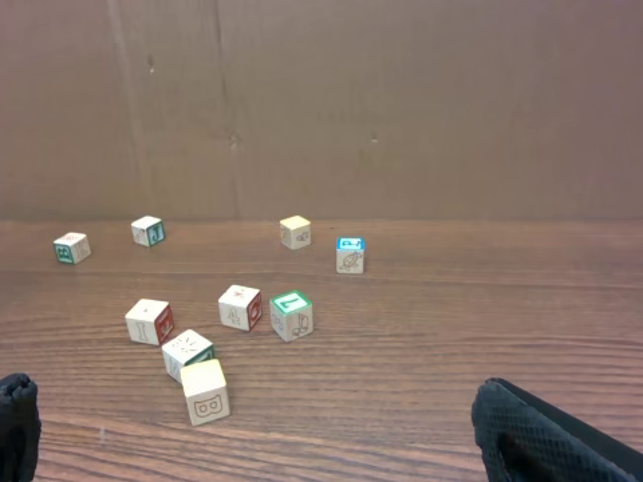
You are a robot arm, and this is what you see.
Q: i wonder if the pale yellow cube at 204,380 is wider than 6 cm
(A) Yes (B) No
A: B
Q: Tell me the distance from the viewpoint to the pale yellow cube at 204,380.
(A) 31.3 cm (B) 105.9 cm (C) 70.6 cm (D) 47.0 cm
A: A
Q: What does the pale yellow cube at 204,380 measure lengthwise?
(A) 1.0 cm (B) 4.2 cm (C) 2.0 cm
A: B
